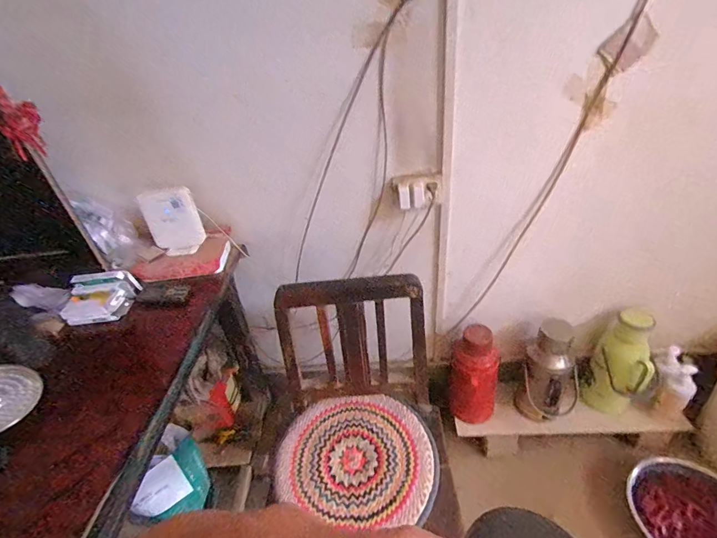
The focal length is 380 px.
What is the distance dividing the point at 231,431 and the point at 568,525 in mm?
1184

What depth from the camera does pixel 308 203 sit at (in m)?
1.028

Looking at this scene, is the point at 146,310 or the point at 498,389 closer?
the point at 146,310

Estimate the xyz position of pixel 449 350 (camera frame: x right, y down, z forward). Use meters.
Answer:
(0.318, 0.287, 1.348)

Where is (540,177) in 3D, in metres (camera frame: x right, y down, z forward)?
(0.473, -0.237, 0.998)

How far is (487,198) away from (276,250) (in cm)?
61.5

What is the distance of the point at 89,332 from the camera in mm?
902

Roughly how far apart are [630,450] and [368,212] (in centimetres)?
119.6

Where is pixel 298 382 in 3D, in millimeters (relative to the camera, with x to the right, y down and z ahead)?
(-159, 299, 1017)

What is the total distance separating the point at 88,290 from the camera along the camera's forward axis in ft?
2.992

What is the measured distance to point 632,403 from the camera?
1.288m

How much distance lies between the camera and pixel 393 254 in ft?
3.709

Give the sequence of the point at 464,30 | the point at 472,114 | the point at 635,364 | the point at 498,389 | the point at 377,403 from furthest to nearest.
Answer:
the point at 498,389 → the point at 635,364 → the point at 377,403 → the point at 472,114 → the point at 464,30

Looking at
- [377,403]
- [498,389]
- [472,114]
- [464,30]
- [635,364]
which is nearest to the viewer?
[464,30]

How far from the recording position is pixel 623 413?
129.7 centimetres

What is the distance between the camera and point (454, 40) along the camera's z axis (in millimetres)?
810

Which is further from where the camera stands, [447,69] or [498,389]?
[498,389]

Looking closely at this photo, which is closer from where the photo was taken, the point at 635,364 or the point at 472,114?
the point at 472,114

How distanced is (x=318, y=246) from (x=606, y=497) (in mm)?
1250

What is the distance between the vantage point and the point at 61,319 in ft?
2.936

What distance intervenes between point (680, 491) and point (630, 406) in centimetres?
25.2

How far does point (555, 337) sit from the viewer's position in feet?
3.977

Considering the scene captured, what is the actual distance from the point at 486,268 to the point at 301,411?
0.685 metres
